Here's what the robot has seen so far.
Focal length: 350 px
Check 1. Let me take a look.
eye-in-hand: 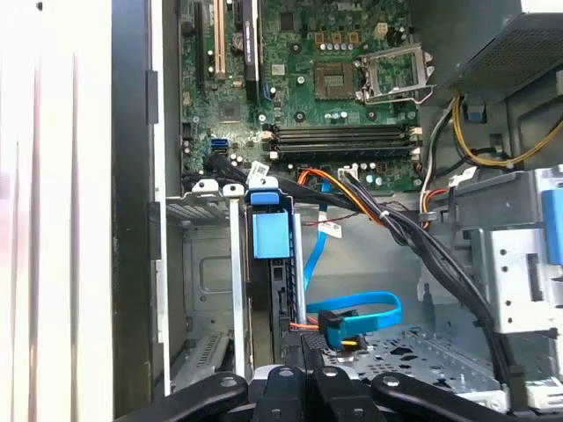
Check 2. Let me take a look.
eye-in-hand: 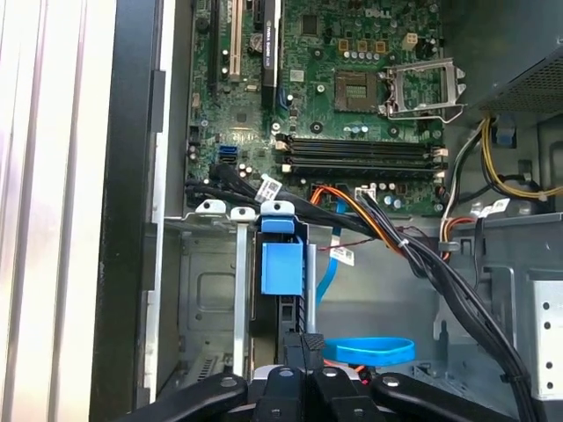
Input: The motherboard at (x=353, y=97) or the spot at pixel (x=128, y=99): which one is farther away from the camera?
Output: The motherboard at (x=353, y=97).
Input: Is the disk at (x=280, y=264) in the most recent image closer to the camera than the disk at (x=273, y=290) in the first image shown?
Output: Yes.
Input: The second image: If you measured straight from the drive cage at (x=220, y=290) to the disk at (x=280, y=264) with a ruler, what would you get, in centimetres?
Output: 16.5 centimetres.
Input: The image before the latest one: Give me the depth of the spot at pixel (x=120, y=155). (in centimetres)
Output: 18.8 centimetres.
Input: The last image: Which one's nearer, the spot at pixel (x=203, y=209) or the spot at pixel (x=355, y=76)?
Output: The spot at pixel (x=203, y=209).
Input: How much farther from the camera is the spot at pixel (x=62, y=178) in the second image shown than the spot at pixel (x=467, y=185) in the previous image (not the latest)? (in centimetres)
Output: 4.9 centimetres.
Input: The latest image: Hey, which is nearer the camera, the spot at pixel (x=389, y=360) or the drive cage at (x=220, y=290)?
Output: The spot at pixel (x=389, y=360).
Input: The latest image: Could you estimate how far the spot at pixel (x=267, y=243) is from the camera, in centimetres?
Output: 18.0 centimetres.
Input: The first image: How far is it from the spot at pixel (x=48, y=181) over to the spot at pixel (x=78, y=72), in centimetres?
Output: 12.1 centimetres.
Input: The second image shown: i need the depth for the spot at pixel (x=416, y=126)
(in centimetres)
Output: 33.9 centimetres.
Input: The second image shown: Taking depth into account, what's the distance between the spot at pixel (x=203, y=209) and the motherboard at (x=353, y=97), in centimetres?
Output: 22.4 centimetres.
